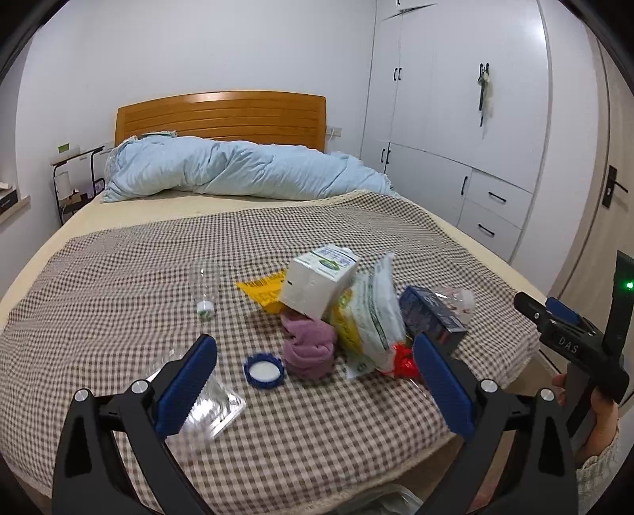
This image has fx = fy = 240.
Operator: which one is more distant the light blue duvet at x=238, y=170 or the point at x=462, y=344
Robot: The light blue duvet at x=238, y=170.
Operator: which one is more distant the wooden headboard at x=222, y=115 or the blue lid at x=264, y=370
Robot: The wooden headboard.
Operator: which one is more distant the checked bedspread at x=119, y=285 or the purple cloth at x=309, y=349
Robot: The checked bedspread.
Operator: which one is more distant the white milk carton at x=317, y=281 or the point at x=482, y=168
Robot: The point at x=482, y=168.
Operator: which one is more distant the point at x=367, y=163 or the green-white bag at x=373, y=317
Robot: The point at x=367, y=163.
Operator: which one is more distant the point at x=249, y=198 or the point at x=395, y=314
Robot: The point at x=249, y=198.
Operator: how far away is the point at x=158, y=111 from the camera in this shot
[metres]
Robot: 1.326 meters.
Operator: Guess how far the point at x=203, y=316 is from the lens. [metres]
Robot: 0.419 meters.
